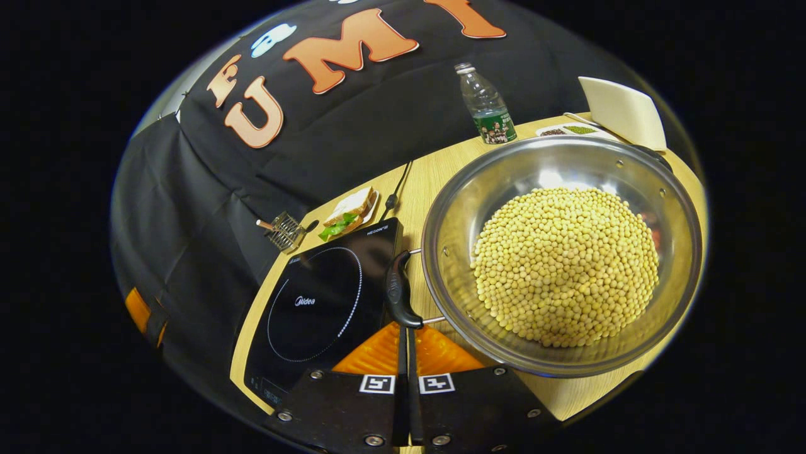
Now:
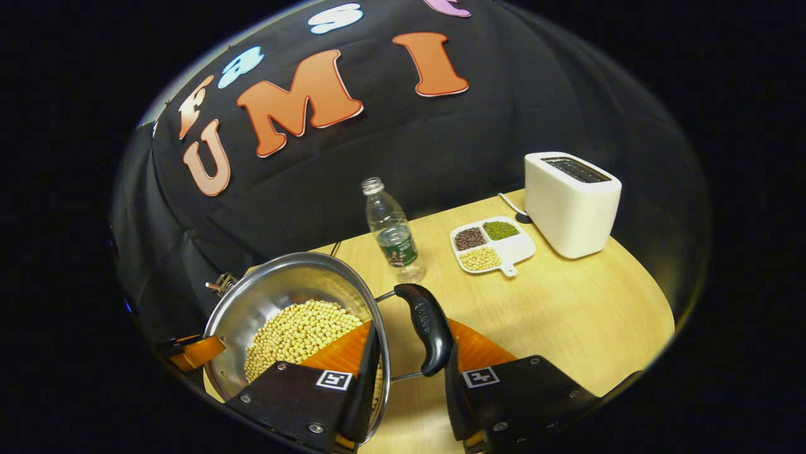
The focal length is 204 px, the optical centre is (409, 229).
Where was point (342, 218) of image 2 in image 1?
[410, 139]
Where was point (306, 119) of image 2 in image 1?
[363, 56]
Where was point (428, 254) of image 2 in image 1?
hidden
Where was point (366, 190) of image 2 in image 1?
[459, 69]
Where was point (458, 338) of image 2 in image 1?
on the gripper
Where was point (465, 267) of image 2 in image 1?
hidden
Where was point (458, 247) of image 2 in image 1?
hidden
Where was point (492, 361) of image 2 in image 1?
on the gripper
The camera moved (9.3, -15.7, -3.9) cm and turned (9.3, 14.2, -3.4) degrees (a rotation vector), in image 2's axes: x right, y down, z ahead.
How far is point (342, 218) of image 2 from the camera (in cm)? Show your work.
Same point in image 1: (410, 139)
Lens distortion: too large to triangulate
Depth: about 63.8 cm
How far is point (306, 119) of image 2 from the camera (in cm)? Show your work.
Same point in image 1: (363, 56)
Lens distortion: too large to triangulate
Depth: about 43.1 cm
